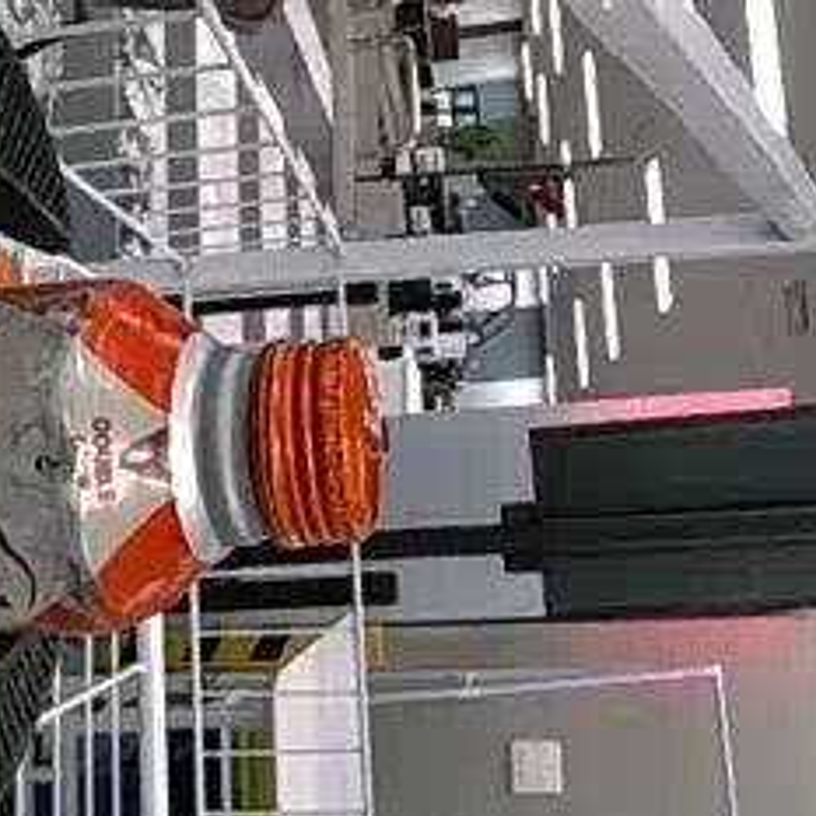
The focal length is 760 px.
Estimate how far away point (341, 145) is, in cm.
593.9
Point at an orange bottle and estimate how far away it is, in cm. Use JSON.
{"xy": [12, 450], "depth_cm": 11.4}
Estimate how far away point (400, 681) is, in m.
1.954
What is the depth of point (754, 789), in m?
1.779
